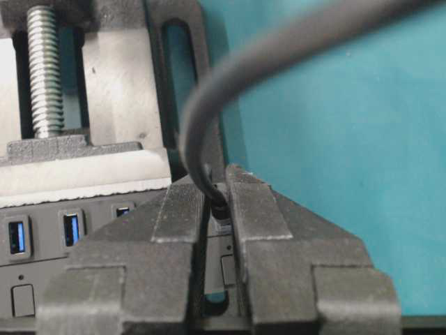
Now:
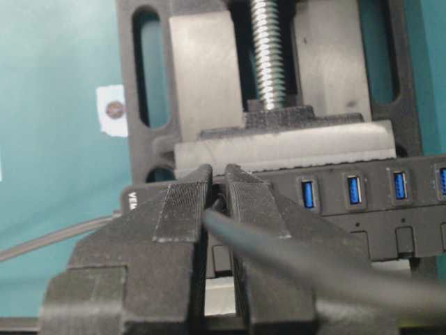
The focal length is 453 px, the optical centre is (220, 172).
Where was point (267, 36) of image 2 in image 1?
[43, 62]
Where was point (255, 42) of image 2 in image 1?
[30, 68]
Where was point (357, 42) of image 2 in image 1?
[149, 74]
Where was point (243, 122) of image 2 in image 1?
[7, 152]
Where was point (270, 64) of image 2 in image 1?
[45, 91]
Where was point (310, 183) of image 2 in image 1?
[76, 216]
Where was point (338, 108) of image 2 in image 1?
[128, 140]
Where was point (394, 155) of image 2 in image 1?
[170, 185]
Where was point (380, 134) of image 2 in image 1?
[157, 162]
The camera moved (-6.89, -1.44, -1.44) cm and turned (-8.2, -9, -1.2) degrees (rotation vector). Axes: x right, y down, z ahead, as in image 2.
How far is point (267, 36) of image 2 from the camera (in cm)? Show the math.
Match in image 1: (43, 62)
Lens distortion: small
Without the rotation = (43, 62) rotated by (8.2, 9, 1.2) degrees = (118, -6)
Shift in x = 118 − 267 = -149 px
Pixels from centre = 118 − 220 = -102 px
Depth = (focal length × move right − pixels from centre × move ahead) / shift = (453 × (-6.89) − (-102) × (-1.44)) / (-149) = (-3121.17 − 146.88) / (-149) = -3268.05 / (-149) = 21.9 cm
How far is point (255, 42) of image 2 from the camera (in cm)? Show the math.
Match in image 1: (30, 68)
Lens distortion: small
Without the rotation = (30, 68) rotated by (8.2, 9, 1.2) degrees = (106, 1)
Shift in x = 106 − 255 = -149 px
Pixels from centre = 106 − 220 = -114 px
Depth = (focal length × move right − pixels from centre × move ahead) / shift = (453 × (-6.89) − (-114) × (-1.44)) / (-149) = (-3121.17 − 164.16) / (-149) = -3285.33 / (-149) = 22.0 cm
